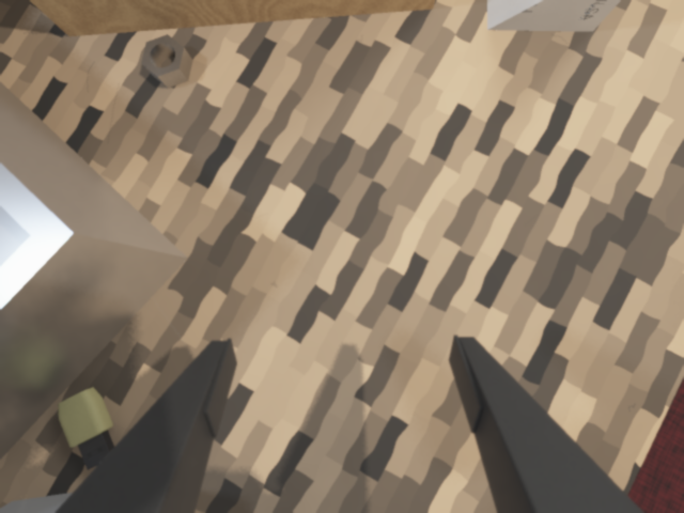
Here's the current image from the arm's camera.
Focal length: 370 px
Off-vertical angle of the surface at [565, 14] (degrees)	0
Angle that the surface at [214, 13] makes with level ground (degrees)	90
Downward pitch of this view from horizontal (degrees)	84
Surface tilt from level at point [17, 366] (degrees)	90
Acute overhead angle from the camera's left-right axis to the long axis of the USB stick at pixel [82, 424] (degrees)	63
